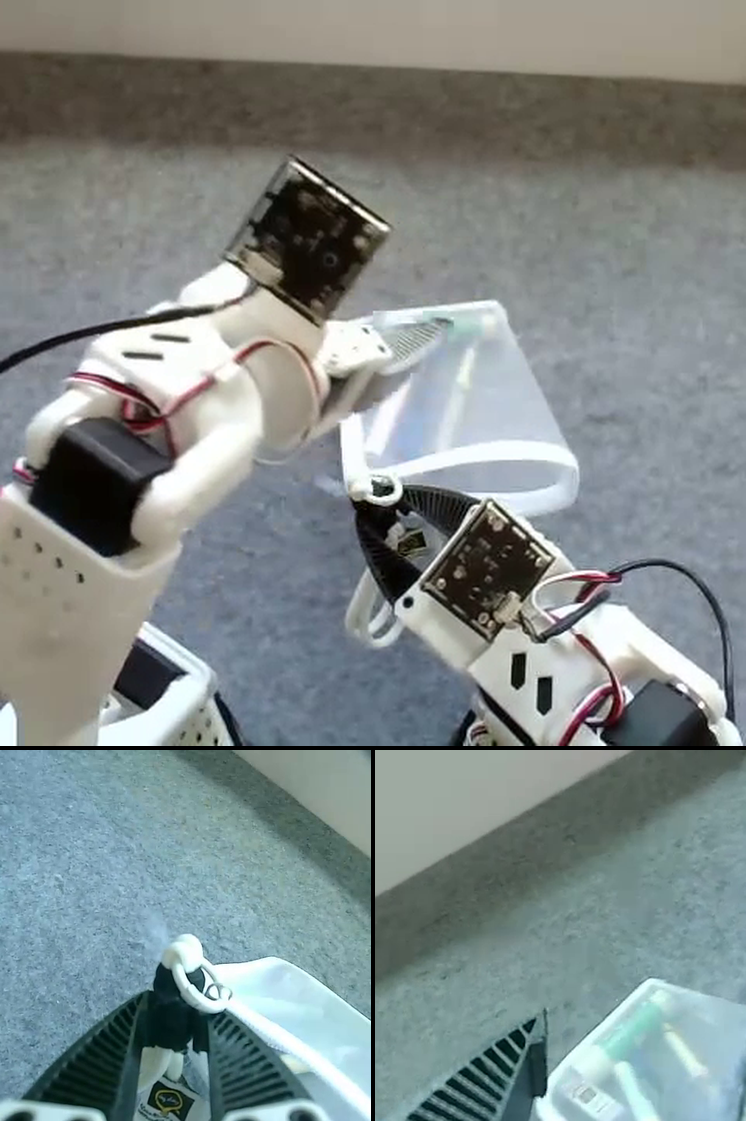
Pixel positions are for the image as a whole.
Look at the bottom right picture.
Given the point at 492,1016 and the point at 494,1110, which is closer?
the point at 494,1110

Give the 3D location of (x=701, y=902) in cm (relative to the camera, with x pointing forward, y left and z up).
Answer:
(44.7, -12.1, 2.9)

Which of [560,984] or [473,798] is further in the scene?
[473,798]

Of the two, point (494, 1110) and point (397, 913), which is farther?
point (397, 913)

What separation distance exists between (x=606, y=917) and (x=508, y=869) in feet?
0.407

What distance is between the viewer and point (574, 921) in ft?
1.507

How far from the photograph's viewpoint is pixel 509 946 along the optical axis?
1.496 ft

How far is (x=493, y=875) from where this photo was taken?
520mm

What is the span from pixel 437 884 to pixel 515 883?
0.274 feet

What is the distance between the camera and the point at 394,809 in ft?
1.568

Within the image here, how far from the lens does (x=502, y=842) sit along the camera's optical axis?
55.1 centimetres

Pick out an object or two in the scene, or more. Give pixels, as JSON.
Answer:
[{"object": "green-capped pen", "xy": [631, 1040]}, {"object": "pouch", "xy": [689, 1016]}]

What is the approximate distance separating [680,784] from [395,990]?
1.176ft

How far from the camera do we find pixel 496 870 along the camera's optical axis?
0.524m

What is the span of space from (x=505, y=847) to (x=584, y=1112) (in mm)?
306

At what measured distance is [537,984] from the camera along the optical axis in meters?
0.422

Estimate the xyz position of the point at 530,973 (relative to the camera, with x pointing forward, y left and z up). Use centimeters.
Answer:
(43.1, 2.5, -3.2)

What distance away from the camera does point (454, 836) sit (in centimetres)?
53.1
